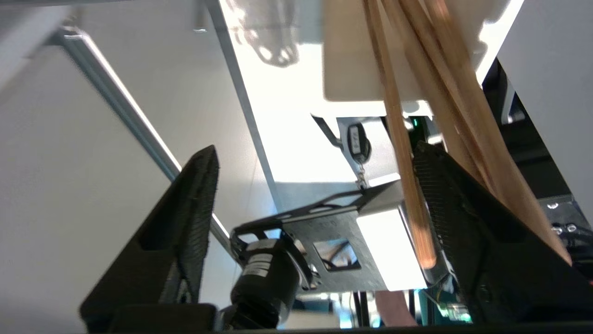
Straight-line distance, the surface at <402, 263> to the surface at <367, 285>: 2.4 inches.
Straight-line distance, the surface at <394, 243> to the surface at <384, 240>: 0.5 inches.
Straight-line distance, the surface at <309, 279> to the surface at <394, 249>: 4.9 inches.
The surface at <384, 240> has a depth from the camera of 14.3 inches.
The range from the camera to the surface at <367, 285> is 16.0 inches.
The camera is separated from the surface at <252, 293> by 14.4 inches.
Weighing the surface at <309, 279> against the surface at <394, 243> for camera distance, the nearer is the surface at <394, 243>.
